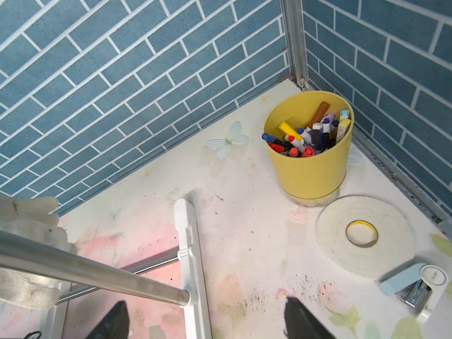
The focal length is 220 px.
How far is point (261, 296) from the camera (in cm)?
36.8
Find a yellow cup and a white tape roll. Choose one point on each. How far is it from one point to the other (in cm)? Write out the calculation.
Yellow cup: pixel (310, 178), depth: about 32.4 cm
White tape roll: pixel (384, 247), depth: about 32.5 cm
Gap in the image plane: about 14.6 cm
Depth gap = 32.5 - 32.4 = 0.1 cm
Distance = sqrt(gap in the image plane^2 + depth gap^2) = sqrt(14.6^2 + 0.1^2) = 14.6 cm
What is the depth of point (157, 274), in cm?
47.6
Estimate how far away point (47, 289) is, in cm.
20.7
